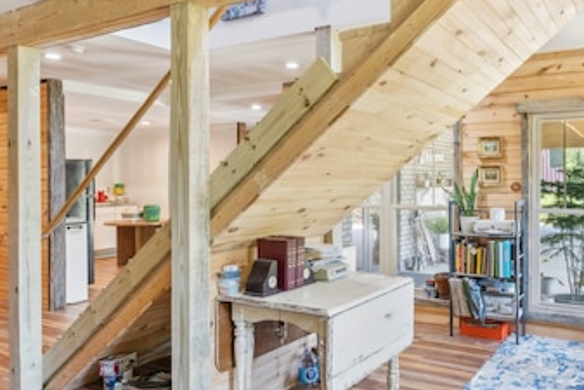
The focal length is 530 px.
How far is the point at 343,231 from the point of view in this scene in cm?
573

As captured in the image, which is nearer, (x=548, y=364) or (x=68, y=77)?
(x=548, y=364)

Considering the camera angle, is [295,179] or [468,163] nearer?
[295,179]

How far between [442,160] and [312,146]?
9.97ft

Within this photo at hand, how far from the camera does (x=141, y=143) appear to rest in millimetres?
9750

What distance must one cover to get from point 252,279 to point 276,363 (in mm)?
738

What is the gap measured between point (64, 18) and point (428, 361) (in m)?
3.18

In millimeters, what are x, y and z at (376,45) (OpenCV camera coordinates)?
(353, -610, 2105)

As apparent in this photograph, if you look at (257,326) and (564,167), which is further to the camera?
(564,167)

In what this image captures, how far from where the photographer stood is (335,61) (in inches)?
111

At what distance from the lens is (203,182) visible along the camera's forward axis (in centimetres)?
267

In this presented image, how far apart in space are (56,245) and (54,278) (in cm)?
34

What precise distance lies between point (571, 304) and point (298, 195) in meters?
2.97

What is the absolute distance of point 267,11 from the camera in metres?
3.70

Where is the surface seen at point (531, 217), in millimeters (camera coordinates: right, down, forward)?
(2155, 203, 4456)

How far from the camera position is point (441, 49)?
217 centimetres

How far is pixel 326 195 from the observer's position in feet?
10.0

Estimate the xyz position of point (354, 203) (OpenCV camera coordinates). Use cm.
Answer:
(43, 6, 346)

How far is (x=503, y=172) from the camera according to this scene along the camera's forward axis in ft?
15.0

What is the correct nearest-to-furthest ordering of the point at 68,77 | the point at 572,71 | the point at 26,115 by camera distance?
the point at 26,115, the point at 572,71, the point at 68,77

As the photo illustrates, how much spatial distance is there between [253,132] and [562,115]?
10.0 feet

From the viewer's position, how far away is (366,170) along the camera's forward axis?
3.03m

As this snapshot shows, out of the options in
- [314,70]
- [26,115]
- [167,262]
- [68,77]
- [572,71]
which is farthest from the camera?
[68,77]
